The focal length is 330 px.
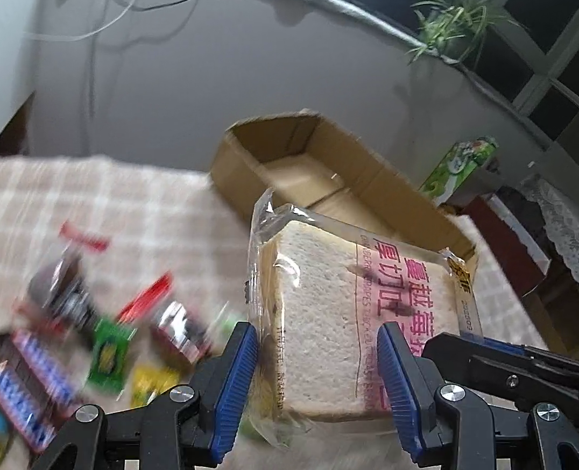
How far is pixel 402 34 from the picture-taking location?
0.61m

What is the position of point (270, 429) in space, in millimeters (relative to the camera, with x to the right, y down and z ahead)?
(-8, 71, 107)

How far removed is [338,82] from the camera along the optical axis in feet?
2.23

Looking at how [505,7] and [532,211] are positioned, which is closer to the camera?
[532,211]

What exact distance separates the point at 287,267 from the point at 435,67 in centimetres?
78.0

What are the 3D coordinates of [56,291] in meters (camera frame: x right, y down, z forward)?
(-0.139, 0.031, 0.159)

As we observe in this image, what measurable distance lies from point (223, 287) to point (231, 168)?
105 millimetres

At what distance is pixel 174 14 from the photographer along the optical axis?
1.617 ft

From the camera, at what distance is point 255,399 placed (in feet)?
0.38

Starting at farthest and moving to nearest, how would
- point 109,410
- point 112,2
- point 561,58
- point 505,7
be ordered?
point 561,58
point 505,7
point 112,2
point 109,410

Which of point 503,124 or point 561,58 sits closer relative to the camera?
point 503,124

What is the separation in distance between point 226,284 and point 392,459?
187 mm

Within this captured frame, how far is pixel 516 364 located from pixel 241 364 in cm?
10.0

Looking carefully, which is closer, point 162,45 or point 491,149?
point 162,45

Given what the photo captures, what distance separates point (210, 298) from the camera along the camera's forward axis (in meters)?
0.24

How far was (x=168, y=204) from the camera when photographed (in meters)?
0.28

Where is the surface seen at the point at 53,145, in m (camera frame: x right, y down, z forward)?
(-0.557, -0.211, 0.609)

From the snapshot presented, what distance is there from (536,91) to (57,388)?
2.47 meters

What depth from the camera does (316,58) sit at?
627 millimetres

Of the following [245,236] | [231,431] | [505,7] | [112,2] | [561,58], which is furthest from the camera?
[561,58]

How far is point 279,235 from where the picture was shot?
134 millimetres

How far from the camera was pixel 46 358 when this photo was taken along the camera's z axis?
144 millimetres

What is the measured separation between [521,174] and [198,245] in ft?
4.17
